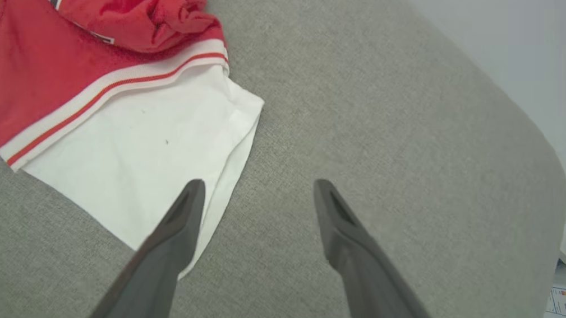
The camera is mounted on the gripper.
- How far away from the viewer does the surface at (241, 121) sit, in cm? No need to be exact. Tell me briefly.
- About 20 cm.
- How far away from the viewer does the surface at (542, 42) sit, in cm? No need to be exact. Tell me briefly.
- About 45 cm.
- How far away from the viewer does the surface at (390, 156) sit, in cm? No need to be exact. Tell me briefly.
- About 25 cm.
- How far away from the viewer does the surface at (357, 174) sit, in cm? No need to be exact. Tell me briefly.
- About 23 cm.
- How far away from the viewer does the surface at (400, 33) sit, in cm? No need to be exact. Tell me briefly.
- About 31 cm.
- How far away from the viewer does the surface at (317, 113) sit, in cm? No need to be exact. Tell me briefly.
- About 23 cm.
